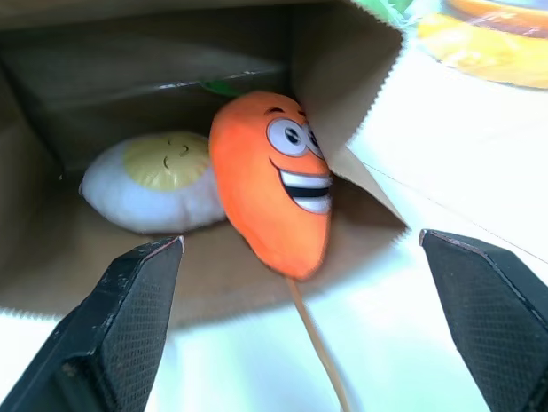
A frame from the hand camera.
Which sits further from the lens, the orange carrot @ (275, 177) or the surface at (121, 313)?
The orange carrot @ (275, 177).
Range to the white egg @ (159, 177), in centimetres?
18.7 cm.
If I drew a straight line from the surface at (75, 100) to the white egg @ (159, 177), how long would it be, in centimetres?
7.3 cm.
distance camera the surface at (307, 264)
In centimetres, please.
17.0 cm.
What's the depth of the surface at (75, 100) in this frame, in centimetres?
20.1 cm.
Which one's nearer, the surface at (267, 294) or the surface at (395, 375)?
The surface at (395, 375).
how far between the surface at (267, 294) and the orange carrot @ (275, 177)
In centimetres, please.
6.1 cm.
